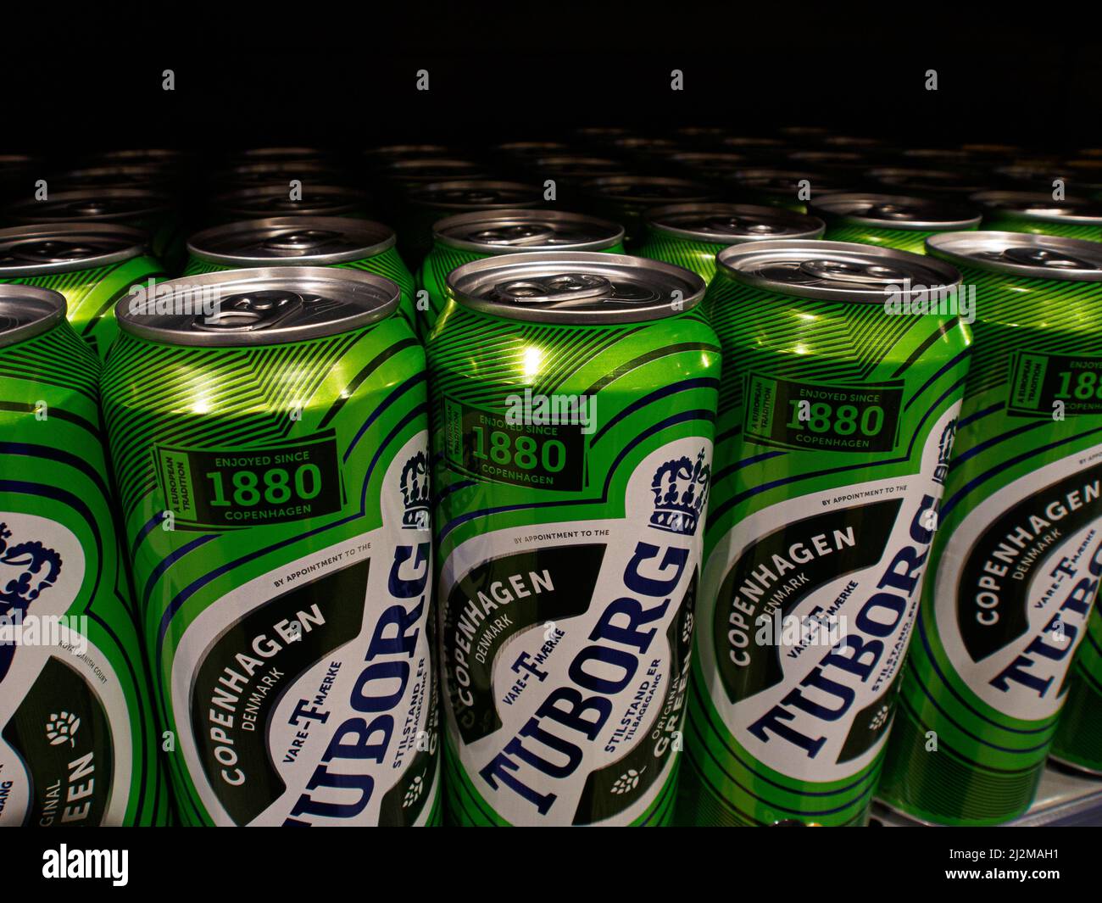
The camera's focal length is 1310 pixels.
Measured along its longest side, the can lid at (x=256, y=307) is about 0.058 m.
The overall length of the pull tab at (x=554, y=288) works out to 0.026 m.
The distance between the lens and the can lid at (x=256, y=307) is 0.271 m.
